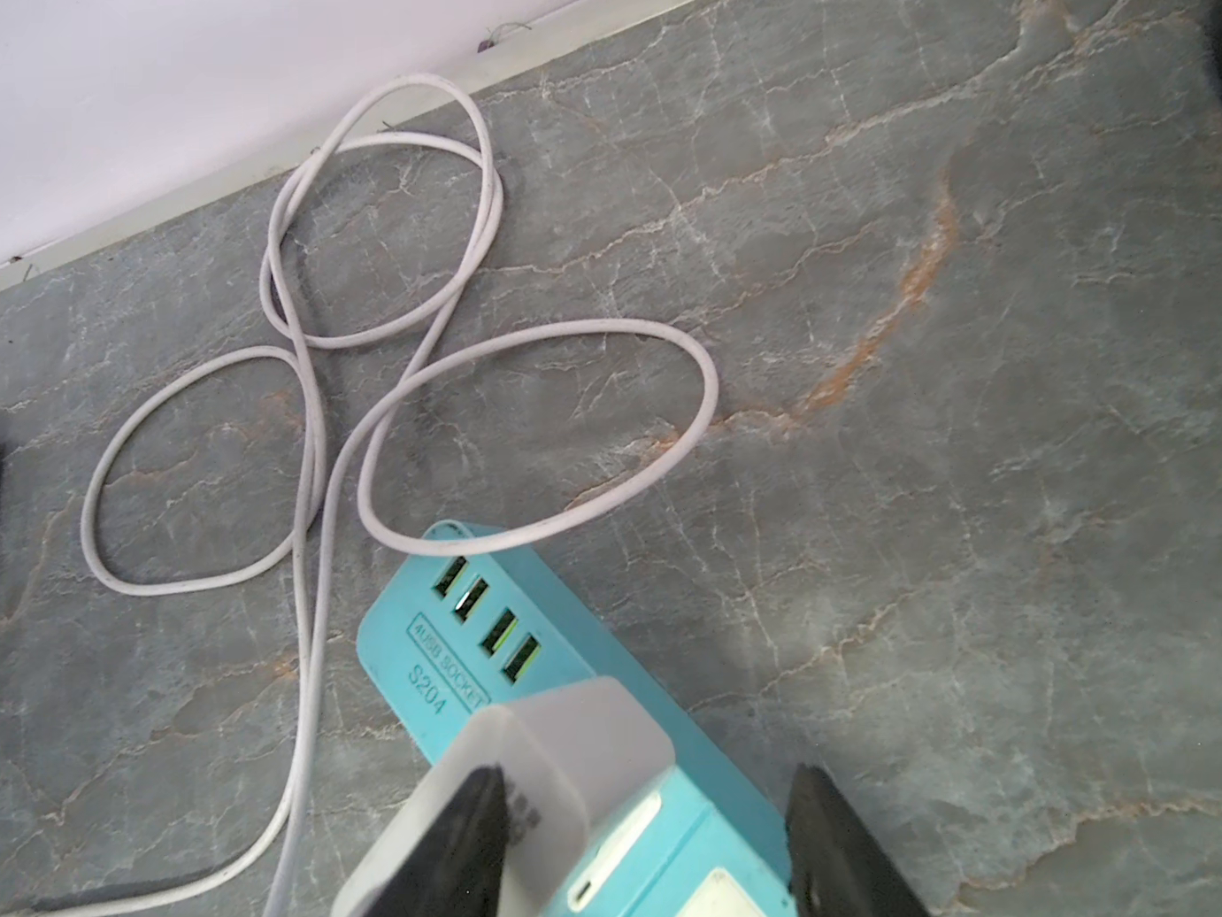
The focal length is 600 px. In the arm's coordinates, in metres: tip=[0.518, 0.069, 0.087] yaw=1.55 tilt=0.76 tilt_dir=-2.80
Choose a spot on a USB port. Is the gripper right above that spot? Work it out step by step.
USB port: pixel (528, 647)
Spot straight below the gripper: (656, 799)
Gap right in the image ≈ -0.039 m
Gap up in the image ≈ 0.022 m
Image right, in the arm's axes = (cos(yaw), sin(yaw)) = (cos(1.55), sin(1.55)) = (0.021, 1.000)
Image up, in the arm's axes = (-sin(yaw), cos(yaw)) = (-1.000, 0.021)
Move = gap right × image right + gap up × image up = -0.039 × (0.021, 1.000) + 0.022 × (-1.000, 0.021) = (-0.023, -0.039) m
Goal = tip + move = (0.518, 0.069) + (-0.023, -0.039) = (0.495, 0.030) m
Distance to move = √((-0.023)² + (-0.039)²) = 0.045 m
Lined up (within 0.02 m)? 0.045 ≥ 0.02, so no
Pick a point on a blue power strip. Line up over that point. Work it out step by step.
Blue power strip: pixel (475, 628)
Spot straight below the gripper: (656, 799)
Gap right in the image ≈ -0.057 m
Gap up in the image ≈ 0.026 m
Image right, in the arm's axes = (cos(yaw), sin(yaw)) = (cos(1.55), sin(1.55)) = (0.021, 1.000)
Image up, in the arm's axes = (-sin(yaw), cos(yaw)) = (-1.000, 0.021)
Move = gap right × image right + gap up × image up = -0.057 × (0.021, 1.000) + 0.026 × (-1.000, 0.021) = (-0.027, -0.056) m
Goal = tip + move = (0.518, 0.069) + (-0.027, -0.056) = (0.491, 0.013) m
Distance to move = √((-0.027)² + (-0.056)²) = 0.062 m
Lined up before the move (within 0.02 m)? 0.062 ≥ 0.02, so no
